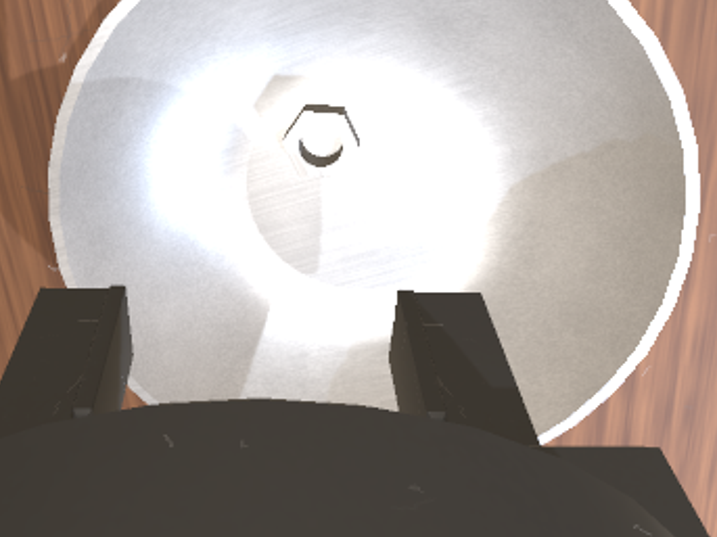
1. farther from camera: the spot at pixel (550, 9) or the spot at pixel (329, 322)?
That would be the spot at pixel (329, 322).
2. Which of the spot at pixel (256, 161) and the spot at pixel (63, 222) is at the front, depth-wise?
The spot at pixel (63, 222), it seems.
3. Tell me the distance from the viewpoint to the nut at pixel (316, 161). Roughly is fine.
8 in, roughly.
